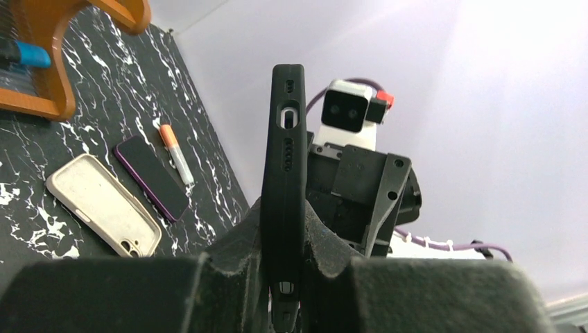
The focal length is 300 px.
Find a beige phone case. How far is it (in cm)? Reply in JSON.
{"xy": [82, 184], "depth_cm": 35.6}
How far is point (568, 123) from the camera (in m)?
0.64
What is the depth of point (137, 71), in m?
0.58
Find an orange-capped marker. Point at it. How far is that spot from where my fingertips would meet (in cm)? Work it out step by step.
Where the fingertips would meet: pixel (283, 205), depth ≈ 14.9 cm
Orange-capped marker: pixel (168, 137), depth ≈ 55.0 cm
Ahead = object depth - fingertip depth = 55.0 - 14.9 = 40.1 cm
Right of the fingertips ≈ -21.9 cm
Down from the fingertips ≈ -7.7 cm
Total distance = √(ahead² + right² + down²) = √(40.1² + (-21.9)² + (-7.7)²) = 46.3 cm
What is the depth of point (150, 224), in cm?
42.7
